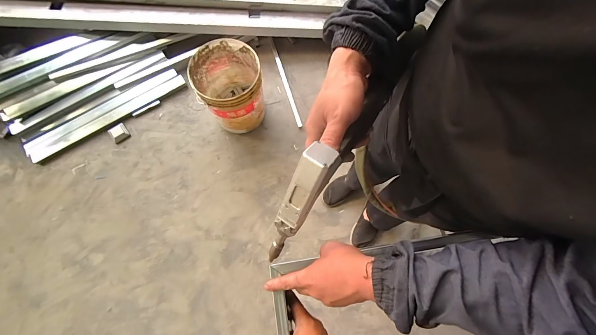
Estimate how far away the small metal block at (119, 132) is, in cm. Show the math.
Endpoints: (110, 136), (126, 127)
Physical size ≈ 9.5 cm
Apparent size = √((126 - 110)² + (136 - 127)²) = 18 px
Focal length ≈ 280 px
Distance from the camera = focal length × physical size / apparent size = 280 × 9.5 / 18 = 147.8 cm
